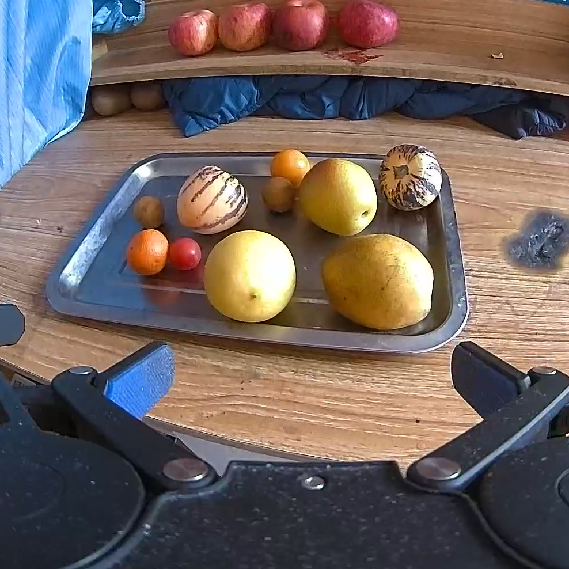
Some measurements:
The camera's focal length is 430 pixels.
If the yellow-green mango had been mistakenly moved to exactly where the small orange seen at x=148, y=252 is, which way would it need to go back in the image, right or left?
right

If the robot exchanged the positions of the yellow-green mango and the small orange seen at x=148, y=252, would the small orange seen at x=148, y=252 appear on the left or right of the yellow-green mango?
right

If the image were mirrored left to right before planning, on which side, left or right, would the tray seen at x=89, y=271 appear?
right

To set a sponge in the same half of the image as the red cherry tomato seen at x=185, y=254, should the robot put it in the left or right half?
left

